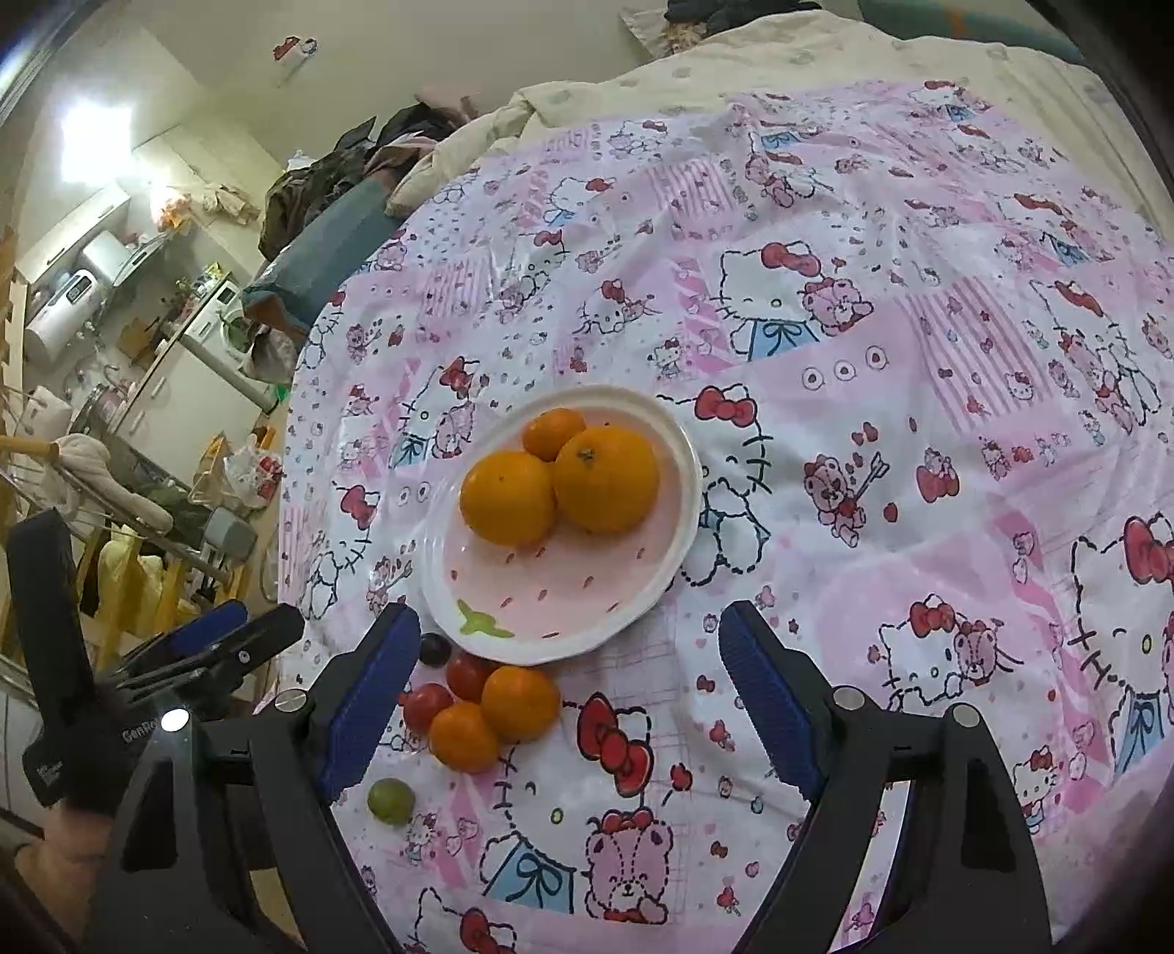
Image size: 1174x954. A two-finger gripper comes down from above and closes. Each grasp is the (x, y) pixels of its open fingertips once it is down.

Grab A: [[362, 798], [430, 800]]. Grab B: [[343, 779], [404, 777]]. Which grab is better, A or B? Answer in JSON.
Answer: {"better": "A", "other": "slips"}

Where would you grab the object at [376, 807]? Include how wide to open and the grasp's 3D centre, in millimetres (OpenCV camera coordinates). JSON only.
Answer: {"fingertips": [[362, 795], [429, 809]], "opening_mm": 68, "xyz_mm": [-113, 202, 224]}

